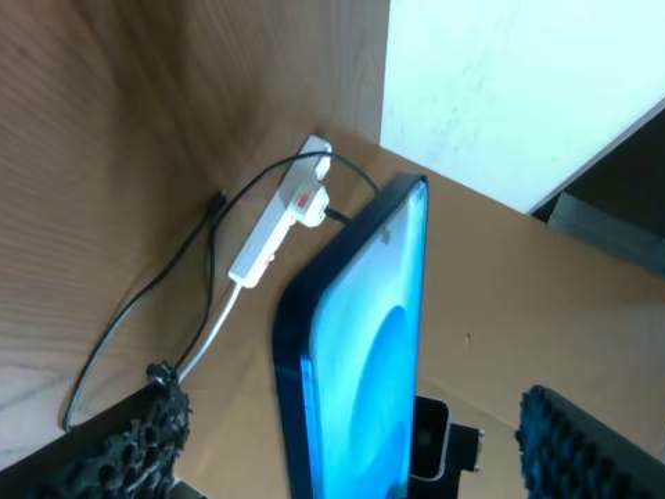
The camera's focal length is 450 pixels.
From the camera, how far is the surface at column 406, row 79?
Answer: 29.6 in.
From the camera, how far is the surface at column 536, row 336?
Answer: 36.4 in.
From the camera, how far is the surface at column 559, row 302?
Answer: 36.6 in.
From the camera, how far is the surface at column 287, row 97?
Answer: 18.1 in.
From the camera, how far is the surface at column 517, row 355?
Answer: 36.3 in.
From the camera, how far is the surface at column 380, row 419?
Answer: 5.1 in.
